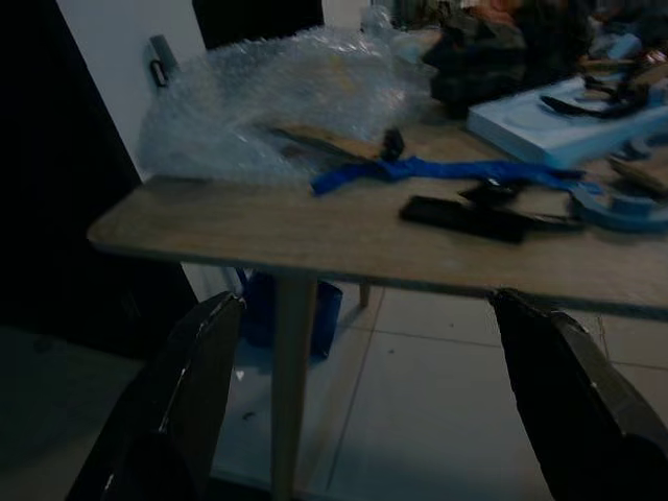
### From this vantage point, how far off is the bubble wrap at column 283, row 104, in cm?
Approximately 40 cm.

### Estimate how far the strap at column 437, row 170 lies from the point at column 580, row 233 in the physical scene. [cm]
Approximately 13 cm.

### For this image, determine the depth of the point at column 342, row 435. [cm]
Approximately 96 cm.

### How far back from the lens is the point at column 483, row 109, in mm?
Approximately 406 mm.

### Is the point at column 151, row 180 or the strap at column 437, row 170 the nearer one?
The strap at column 437, row 170.

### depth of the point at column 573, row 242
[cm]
Approximately 28 cm.

